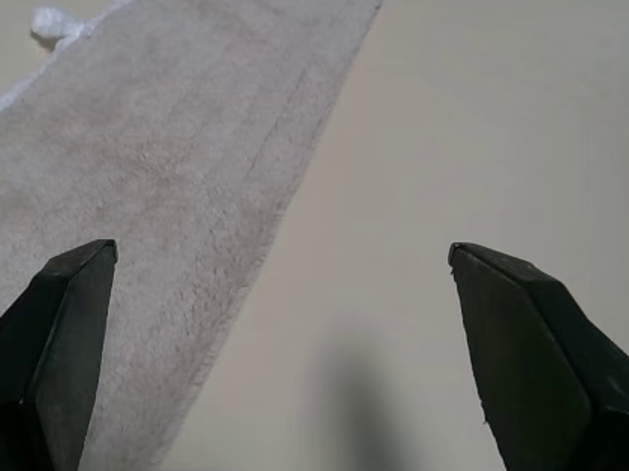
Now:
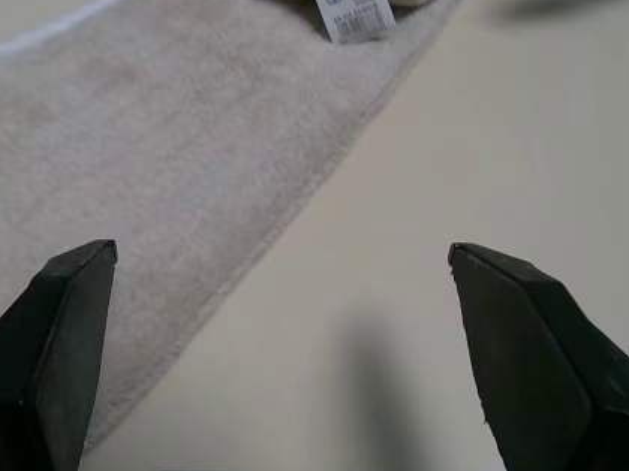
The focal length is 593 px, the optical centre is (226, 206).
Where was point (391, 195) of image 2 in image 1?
[326, 292]
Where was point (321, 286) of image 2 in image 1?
[266, 423]
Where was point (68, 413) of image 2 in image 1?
on the gripper
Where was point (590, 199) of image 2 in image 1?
[530, 256]
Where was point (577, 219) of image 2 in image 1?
hidden
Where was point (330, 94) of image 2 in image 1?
[245, 185]
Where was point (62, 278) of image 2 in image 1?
on the gripper
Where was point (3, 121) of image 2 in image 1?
out of view
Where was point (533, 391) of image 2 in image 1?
on the gripper
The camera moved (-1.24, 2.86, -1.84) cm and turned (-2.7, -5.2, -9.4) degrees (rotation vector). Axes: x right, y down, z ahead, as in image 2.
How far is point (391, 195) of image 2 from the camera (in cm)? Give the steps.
Match in image 1: (326, 292)
Lens distortion: small
Corrected for the turn = (326, 292) rotated by (2.7, 5.2, 9.4) degrees = (368, 285)
Parallax in y = 285 - 195 = 90 px
Pixels from centre = 285 - 206 = 79 px
Depth = (focal length * move down - pixels from centre * move ahead) / parallax = (593 * 2.86 - 79 * (-1.84)) / 90 = (1695.98 - (-145.36)) / 90 = 1841.34 / 90 = 20.5 cm
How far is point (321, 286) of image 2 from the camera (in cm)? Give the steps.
Match in image 1: (266, 423)
Lens distortion: small
Corrected for the turn = (266, 423) rotated by (2.7, 5.2, 9.4) degrees = (286, 401)
Parallax in y = 401 - 286 = 115 px
Pixels from centre = 401 - 206 = 195 px
Depth = (focal length * move down - pixels from centre * move ahead) / parallax = (593 * 2.86 - 195 * (-1.84)) / 115 = (1695.98 - (-358.8)) / 115 = 2054.78 / 115 = 17.9 cm
